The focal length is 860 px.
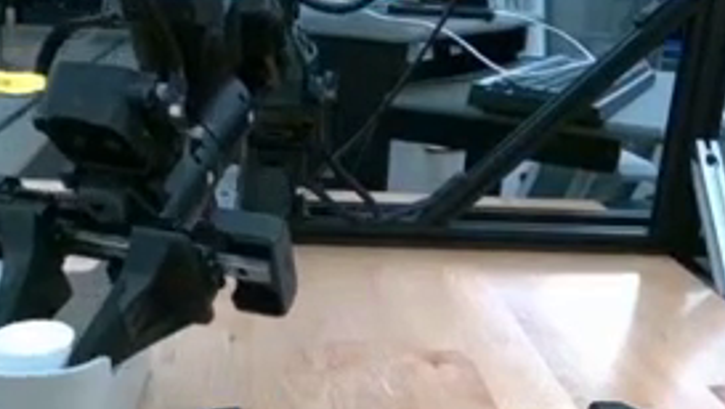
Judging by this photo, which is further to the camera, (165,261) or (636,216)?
(636,216)

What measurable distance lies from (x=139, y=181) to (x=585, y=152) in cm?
76.7

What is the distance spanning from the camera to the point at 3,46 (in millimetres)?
4647

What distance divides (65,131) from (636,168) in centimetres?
85.1

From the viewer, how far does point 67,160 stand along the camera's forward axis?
424 mm

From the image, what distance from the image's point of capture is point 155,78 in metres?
0.408

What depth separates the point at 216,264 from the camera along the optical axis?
412 mm

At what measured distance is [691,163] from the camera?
2.542 ft

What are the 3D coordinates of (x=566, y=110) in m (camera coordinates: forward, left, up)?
(0.764, -0.176, 0.080)

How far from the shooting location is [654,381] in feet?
1.801

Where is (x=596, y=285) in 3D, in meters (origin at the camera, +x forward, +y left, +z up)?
(0.709, -0.191, -0.067)

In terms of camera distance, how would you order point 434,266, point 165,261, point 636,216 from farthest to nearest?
point 636,216 → point 434,266 → point 165,261

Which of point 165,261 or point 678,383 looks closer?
point 165,261

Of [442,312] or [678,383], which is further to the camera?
[442,312]

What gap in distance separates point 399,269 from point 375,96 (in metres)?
0.468

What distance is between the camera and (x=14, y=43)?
473.3 centimetres

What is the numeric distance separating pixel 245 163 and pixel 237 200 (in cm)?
3.4

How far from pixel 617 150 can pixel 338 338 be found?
620mm

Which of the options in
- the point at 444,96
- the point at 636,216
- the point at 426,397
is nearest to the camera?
the point at 426,397

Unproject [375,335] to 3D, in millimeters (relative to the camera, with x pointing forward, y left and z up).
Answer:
(583, -8, -90)

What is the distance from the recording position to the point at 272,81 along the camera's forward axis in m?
0.526

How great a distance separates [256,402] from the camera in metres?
0.486

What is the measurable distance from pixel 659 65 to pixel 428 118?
0.284m
